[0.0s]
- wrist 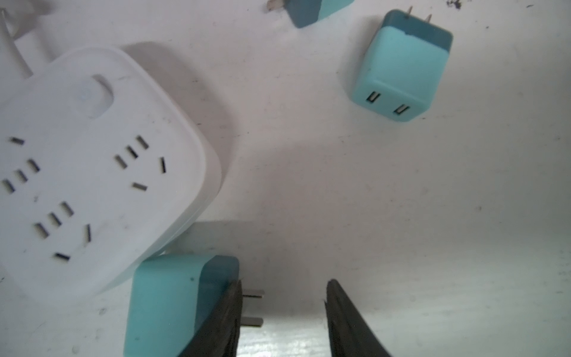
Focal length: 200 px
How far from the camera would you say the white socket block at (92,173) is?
Approx. 0.091 metres.
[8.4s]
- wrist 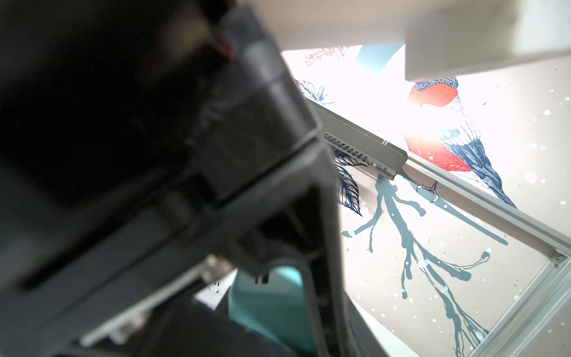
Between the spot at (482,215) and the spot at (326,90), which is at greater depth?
The spot at (326,90).
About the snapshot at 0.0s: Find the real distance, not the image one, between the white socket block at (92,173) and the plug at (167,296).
Approx. 0.062 metres.
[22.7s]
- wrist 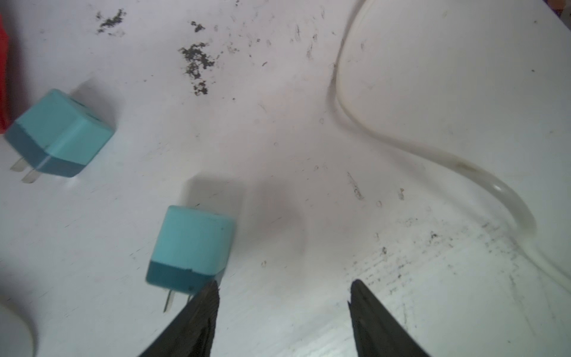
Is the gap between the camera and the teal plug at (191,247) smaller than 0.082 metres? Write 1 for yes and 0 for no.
0
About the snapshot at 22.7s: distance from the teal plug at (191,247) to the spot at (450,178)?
Approx. 0.185 metres.
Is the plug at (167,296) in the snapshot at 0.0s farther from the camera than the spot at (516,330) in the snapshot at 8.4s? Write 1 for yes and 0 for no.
0
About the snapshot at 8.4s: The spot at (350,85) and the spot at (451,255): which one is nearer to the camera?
The spot at (451,255).
